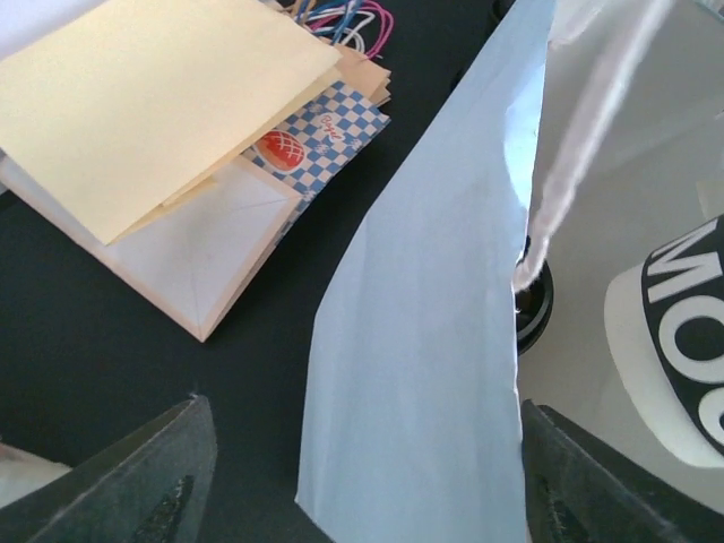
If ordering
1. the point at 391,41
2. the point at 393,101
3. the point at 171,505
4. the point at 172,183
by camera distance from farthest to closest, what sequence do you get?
1. the point at 391,41
2. the point at 393,101
3. the point at 172,183
4. the point at 171,505

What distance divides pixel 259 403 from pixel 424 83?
1.249 ft

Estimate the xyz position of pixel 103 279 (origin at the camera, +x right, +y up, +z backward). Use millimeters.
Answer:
(-237, -5, -402)

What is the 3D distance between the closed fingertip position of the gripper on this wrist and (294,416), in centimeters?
27.7

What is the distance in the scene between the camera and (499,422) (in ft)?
0.32

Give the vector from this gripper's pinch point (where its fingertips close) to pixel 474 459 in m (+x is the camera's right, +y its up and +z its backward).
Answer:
(0.025, -0.010, -0.007)

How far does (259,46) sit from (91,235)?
0.23 meters

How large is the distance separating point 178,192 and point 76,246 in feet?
0.47

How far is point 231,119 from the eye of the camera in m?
0.38

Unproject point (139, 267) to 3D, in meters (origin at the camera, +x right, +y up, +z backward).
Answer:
(-0.196, 0.006, -0.387)

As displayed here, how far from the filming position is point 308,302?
39.3cm

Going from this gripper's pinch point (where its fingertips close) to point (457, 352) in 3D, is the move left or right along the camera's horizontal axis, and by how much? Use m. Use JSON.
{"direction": "right", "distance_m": 0.024}

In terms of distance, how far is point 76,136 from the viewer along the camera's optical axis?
1.176 ft

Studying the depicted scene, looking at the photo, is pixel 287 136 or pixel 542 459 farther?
pixel 287 136

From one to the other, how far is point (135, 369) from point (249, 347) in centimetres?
9.6

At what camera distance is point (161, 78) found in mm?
388

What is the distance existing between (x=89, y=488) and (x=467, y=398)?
0.08 meters

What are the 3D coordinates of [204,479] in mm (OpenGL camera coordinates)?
(-33, -42, -91)

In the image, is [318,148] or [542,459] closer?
[542,459]

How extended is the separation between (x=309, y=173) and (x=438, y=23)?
294 millimetres

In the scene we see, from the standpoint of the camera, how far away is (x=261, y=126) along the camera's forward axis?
15.14 inches

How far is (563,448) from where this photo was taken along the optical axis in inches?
2.86

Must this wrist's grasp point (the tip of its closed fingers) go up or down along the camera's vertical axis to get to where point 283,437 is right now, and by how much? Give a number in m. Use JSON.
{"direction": "down", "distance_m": 0.095}

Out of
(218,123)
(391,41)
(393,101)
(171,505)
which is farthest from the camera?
(391,41)

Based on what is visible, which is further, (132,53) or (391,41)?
(391,41)

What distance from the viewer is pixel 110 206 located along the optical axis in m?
0.34

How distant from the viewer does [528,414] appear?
0.09m
